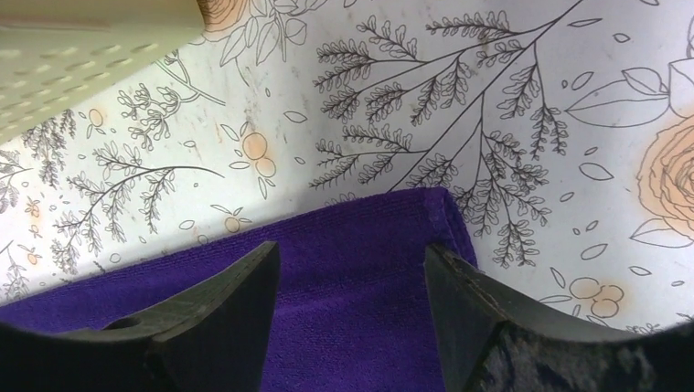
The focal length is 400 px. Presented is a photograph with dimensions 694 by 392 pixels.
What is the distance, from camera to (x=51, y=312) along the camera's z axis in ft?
0.88

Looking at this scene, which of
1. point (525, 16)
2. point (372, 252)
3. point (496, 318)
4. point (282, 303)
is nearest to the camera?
point (496, 318)

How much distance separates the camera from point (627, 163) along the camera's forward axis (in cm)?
11.8

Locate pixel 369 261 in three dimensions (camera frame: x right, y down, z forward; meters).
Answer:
(0.009, 0.027, 0.162)

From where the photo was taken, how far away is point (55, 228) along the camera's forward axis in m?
0.24

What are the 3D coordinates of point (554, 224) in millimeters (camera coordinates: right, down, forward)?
(70, 10, 132)

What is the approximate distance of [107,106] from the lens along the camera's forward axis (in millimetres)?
194

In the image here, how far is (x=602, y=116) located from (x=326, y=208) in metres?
0.10

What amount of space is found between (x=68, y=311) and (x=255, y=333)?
217 millimetres

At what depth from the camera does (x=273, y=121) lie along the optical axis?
0.16 metres

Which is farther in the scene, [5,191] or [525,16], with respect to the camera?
[5,191]

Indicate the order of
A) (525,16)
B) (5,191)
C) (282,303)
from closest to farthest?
(525,16)
(282,303)
(5,191)

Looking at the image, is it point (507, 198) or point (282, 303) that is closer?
point (507, 198)

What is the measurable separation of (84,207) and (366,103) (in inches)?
7.13

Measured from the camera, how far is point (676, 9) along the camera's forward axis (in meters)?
0.10

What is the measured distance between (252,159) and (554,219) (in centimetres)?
11.9

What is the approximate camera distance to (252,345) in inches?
4.41

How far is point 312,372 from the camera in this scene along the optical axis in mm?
194

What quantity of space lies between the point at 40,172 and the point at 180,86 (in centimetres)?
12.5

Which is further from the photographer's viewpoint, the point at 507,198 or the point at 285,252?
the point at 285,252

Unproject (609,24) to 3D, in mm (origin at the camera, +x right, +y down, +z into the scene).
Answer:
(74, -48, 110)

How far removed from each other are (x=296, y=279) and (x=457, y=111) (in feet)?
0.33

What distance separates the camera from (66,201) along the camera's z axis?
23.1 centimetres
